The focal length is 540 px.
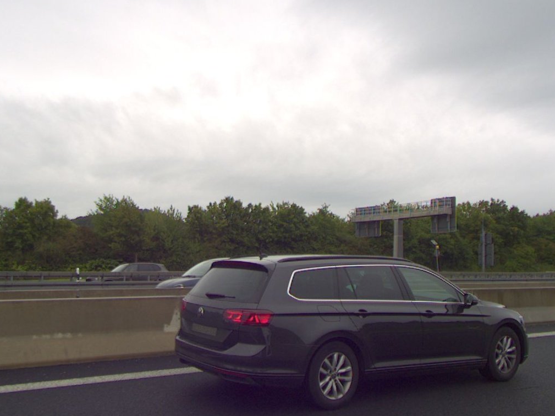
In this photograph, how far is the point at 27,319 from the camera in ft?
21.3

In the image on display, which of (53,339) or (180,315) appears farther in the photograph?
(53,339)

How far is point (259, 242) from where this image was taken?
7987cm

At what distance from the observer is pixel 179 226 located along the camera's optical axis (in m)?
76.9

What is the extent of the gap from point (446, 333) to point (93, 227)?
71571mm

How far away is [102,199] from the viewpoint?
251 feet

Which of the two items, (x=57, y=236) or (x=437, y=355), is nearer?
(x=437, y=355)

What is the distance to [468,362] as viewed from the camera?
6.63 meters

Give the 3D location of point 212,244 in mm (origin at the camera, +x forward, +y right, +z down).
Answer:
(77704, -9672, 5031)

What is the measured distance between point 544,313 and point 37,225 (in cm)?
7105

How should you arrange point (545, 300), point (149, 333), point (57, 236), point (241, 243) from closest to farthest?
1. point (149, 333)
2. point (545, 300)
3. point (57, 236)
4. point (241, 243)

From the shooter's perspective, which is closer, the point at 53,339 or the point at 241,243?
the point at 53,339

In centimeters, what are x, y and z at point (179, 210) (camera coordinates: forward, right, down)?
(7719, -1426, 27)

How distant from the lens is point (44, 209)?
71261 millimetres

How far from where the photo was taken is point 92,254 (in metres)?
71.7

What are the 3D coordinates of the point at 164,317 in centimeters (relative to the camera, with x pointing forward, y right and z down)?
(432, -93, 86)

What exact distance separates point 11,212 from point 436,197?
5220 cm

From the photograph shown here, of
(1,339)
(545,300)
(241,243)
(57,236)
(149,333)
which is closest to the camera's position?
(149,333)

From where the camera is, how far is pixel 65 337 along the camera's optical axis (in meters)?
6.76

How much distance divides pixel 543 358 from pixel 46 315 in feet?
23.2

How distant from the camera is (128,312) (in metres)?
4.44

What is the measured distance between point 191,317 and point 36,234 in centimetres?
7489

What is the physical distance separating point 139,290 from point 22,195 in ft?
173
